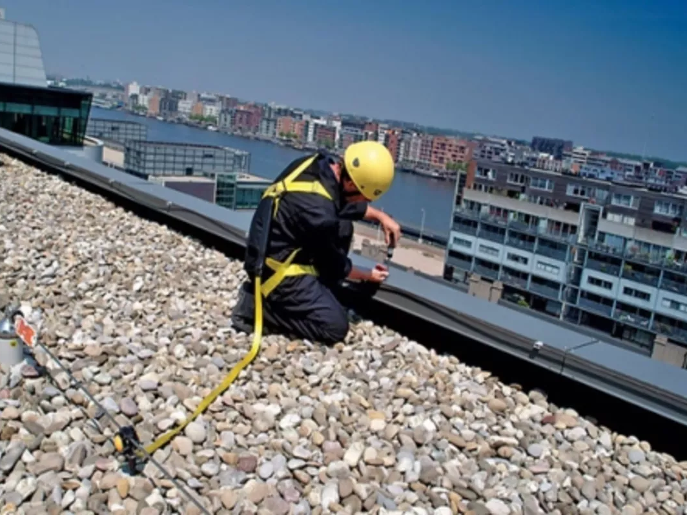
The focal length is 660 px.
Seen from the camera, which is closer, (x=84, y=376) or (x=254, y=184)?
(x=84, y=376)

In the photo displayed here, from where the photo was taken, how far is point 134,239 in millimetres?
4873

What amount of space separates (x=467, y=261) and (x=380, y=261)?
31.0 m

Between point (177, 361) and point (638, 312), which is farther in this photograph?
point (638, 312)

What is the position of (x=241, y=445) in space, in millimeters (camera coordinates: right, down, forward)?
(-354, 655, 2297)

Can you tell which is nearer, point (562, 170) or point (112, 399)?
point (112, 399)

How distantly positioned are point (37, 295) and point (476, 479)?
96.6 inches

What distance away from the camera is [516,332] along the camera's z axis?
2.94 metres

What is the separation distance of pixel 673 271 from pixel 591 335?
26.5 m

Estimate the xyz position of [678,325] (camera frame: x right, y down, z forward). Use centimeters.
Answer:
(1287, 262, 2564)

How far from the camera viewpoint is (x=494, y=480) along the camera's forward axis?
2263mm

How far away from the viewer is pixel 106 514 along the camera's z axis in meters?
1.85

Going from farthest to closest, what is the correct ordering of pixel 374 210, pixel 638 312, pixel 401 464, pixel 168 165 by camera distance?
1. pixel 638 312
2. pixel 168 165
3. pixel 374 210
4. pixel 401 464

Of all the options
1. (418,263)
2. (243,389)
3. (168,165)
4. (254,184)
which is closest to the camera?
(243,389)

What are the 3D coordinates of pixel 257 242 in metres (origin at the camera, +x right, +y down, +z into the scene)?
(-0.40, -0.07, 3.12)

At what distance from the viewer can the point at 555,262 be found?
31.6 m

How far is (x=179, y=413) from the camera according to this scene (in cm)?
241

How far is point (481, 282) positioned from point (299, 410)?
3.34 metres

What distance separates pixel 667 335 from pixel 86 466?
2695 centimetres

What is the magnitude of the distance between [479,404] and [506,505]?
682 mm

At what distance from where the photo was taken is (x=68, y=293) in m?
3.54

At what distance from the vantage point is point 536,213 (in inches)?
1303

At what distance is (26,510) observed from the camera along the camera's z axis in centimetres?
180
